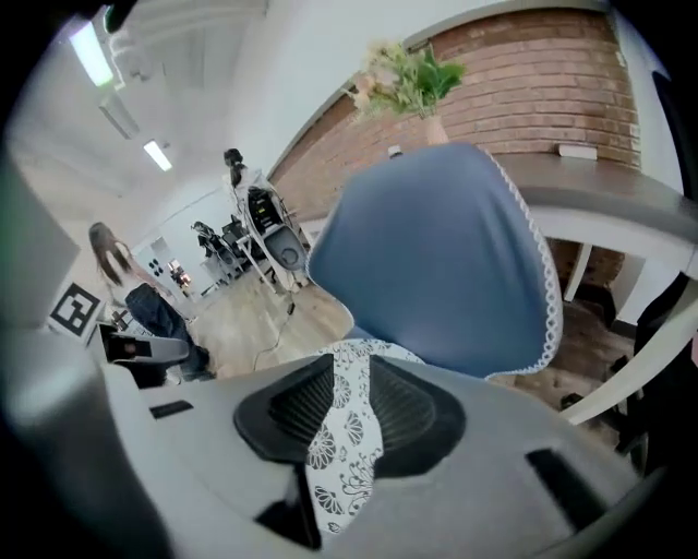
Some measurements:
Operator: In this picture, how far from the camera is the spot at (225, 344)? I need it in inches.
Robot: Around 55.0 in.
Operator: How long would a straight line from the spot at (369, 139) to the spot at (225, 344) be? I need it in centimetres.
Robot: That's roughly 224.3 cm.
